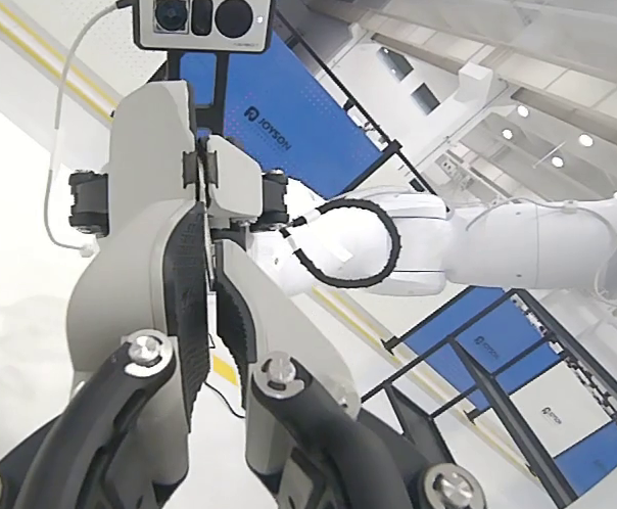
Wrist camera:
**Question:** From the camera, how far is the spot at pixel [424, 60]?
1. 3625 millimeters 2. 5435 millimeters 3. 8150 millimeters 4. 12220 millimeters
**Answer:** 3.

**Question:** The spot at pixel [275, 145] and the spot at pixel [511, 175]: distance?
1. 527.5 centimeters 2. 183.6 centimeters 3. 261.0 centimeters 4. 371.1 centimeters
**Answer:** 1.

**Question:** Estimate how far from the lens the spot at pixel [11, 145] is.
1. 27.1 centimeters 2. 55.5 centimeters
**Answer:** 2.

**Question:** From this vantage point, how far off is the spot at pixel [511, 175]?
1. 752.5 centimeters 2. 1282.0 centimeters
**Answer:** 1.

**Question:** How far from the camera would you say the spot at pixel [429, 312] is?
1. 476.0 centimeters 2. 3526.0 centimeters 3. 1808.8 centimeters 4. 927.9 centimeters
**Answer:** 1.

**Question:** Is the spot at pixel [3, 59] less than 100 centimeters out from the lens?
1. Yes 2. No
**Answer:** 2.

